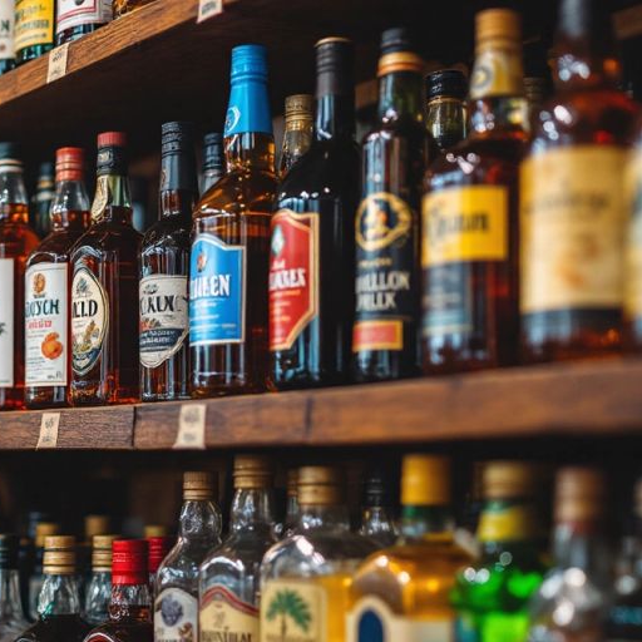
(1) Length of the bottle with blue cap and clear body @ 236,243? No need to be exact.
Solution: 0.3 m
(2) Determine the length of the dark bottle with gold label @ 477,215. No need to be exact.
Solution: 0.3 m
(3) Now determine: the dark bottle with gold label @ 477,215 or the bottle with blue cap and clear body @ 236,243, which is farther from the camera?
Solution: the bottle with blue cap and clear body
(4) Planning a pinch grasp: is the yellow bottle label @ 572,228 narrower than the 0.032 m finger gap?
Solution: no
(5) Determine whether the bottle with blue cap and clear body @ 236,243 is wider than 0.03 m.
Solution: yes
